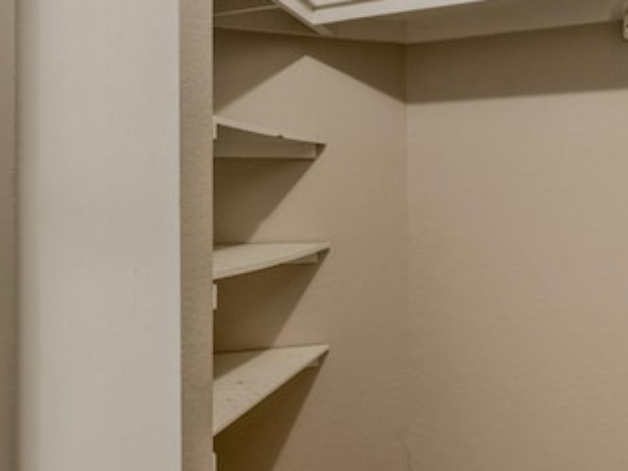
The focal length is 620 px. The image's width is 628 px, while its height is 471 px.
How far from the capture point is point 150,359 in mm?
1261

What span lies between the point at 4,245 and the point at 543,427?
1.87 meters

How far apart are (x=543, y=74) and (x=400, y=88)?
0.48 m

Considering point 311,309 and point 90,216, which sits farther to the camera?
point 311,309

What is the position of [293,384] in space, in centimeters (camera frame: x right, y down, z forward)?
(-8, 52, 226)

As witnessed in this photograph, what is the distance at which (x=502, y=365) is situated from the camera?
2.35 meters

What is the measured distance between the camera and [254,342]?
2.22 m

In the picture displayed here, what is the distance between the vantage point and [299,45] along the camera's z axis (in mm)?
2169

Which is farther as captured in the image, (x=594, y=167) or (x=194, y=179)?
(x=594, y=167)

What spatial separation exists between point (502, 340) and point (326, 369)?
626 mm

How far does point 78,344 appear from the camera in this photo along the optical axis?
1.30 metres

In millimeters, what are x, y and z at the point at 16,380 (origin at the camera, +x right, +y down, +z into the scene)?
(-659, 322, 1331)

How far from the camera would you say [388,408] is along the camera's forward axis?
2.44m

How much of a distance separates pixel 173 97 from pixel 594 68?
1.55 metres

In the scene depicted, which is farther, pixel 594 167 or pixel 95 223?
pixel 594 167

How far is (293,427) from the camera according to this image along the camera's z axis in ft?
7.43

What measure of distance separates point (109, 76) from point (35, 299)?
0.51 metres

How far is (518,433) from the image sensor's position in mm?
2345

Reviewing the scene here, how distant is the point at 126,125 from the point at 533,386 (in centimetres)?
172

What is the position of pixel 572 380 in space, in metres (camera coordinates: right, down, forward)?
(0.84, 0.47, 2.27)

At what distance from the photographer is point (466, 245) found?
7.75 ft
